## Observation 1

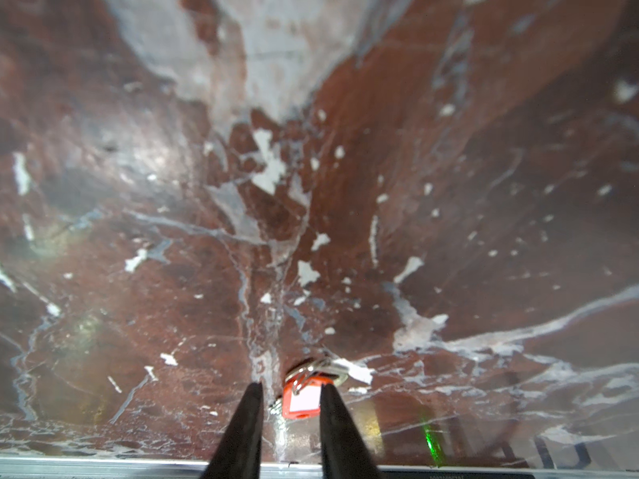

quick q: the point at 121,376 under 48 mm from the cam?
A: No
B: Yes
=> A: No
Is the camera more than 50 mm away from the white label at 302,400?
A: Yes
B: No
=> A: Yes
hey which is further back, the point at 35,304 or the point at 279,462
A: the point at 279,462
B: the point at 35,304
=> A: the point at 279,462
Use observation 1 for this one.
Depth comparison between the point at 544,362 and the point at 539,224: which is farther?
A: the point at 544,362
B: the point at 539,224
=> A: the point at 544,362
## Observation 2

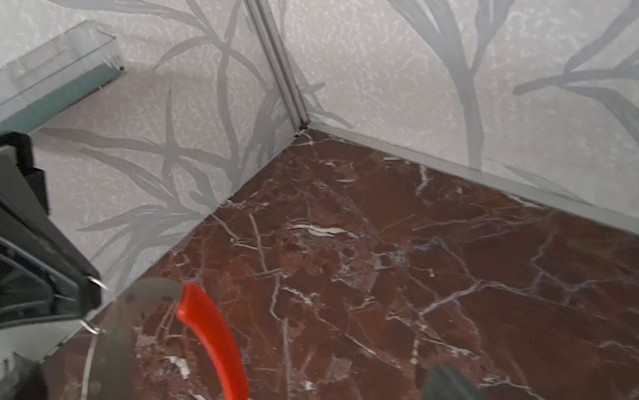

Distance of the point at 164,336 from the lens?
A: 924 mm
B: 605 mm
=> B: 605 mm
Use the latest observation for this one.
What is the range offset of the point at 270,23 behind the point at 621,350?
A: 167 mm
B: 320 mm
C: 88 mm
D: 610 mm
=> B: 320 mm
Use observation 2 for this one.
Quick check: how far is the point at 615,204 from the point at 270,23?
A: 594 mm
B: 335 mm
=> A: 594 mm
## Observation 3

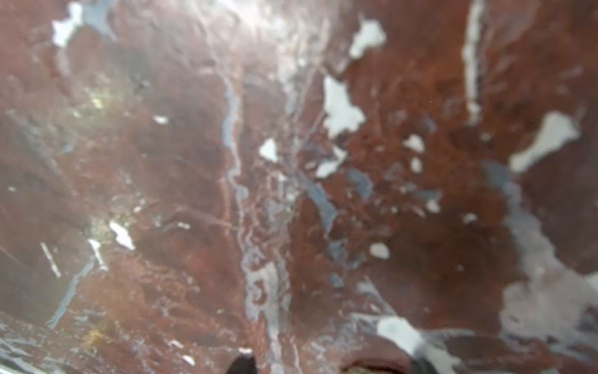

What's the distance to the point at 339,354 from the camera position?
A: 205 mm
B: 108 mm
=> B: 108 mm
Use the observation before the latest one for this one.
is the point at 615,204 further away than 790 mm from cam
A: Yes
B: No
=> B: No
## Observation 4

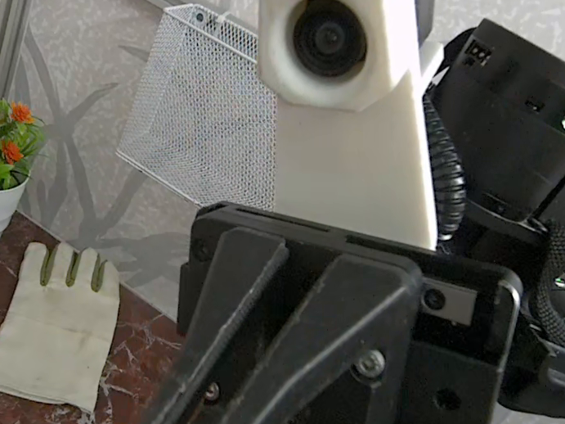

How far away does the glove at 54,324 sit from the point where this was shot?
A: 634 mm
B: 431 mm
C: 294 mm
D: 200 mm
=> A: 634 mm
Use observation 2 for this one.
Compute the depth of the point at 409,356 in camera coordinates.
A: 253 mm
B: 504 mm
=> B: 504 mm
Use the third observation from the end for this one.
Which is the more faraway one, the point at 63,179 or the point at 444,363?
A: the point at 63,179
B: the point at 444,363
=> A: the point at 63,179
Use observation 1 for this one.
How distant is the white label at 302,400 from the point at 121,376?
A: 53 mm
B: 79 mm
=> B: 79 mm
